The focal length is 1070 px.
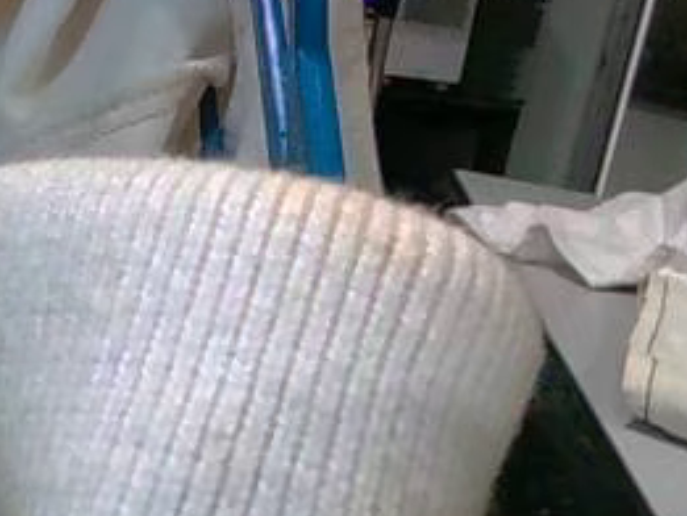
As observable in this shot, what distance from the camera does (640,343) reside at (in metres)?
0.582

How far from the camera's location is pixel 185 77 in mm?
160

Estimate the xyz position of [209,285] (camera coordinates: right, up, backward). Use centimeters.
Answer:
(-0.7, -0.1, -5.5)

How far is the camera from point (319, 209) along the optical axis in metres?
0.055

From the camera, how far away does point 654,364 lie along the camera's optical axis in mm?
546

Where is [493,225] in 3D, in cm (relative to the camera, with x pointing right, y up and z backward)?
(11.3, 2.6, -82.8)

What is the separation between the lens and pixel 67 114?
0.159 m

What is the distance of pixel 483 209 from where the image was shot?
859mm

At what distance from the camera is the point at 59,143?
0.158 meters

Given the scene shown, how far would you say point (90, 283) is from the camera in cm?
5.7

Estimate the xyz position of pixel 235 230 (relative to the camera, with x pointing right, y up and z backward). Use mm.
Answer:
(-6, 1, -55)

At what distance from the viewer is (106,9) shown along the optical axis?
158mm
